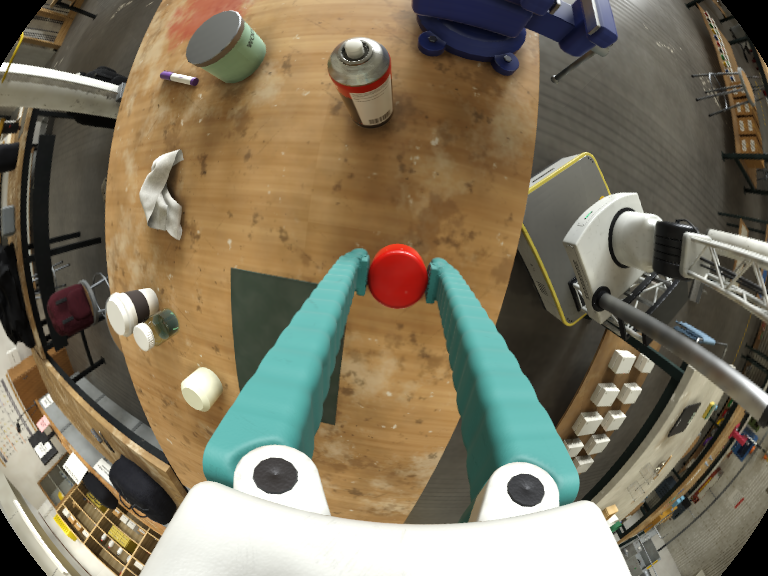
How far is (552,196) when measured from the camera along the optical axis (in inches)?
34.39

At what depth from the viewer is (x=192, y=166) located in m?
0.367

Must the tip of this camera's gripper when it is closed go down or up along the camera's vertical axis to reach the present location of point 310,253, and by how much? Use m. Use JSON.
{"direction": "up", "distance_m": 0.039}

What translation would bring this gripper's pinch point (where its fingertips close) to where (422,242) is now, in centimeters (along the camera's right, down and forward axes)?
(4.2, -5.3, 8.7)

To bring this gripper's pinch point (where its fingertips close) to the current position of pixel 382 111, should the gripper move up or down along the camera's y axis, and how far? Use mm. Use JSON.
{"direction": "up", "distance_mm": 209}

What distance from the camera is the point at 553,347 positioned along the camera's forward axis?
1358 millimetres

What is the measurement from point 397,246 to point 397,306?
66 mm

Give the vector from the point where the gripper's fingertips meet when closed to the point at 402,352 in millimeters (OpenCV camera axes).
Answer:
(16, 124, 140)

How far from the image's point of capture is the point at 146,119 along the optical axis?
33.3 cm

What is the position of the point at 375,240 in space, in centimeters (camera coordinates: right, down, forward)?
(-1.3, -7.1, 39.2)

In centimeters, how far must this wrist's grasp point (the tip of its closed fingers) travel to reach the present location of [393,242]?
10.4

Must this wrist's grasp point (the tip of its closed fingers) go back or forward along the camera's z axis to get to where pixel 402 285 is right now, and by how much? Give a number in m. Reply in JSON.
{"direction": "back", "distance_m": 0.027}

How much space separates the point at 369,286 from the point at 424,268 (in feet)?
0.197

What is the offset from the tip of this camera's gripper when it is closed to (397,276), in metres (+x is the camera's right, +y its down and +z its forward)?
(-0.002, 0.003, -0.029)

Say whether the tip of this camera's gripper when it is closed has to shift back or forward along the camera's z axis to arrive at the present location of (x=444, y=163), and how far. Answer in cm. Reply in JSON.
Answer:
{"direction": "forward", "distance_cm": 5.2}

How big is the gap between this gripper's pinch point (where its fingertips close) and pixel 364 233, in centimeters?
11.9

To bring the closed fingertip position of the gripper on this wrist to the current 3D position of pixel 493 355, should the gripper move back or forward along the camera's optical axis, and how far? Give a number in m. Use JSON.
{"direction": "back", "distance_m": 0.195}

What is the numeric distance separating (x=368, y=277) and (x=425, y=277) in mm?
59

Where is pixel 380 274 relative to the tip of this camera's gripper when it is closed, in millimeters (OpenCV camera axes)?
(-19, 1, -29)

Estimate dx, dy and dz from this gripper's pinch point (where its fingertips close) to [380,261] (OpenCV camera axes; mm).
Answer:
(-19, -12, -32)
